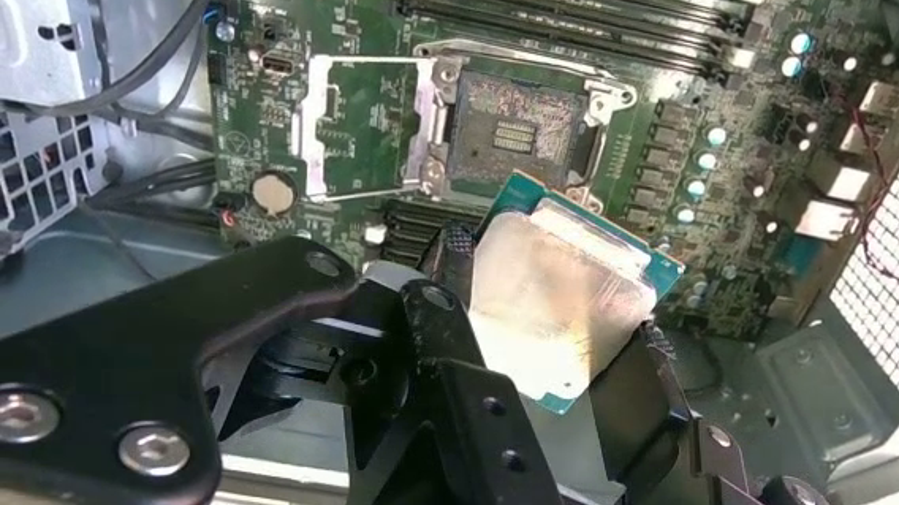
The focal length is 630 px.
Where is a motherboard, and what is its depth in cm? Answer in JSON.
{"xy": [670, 94], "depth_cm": 28.6}
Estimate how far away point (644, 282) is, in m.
0.139
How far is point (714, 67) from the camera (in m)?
0.274
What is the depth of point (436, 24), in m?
0.272
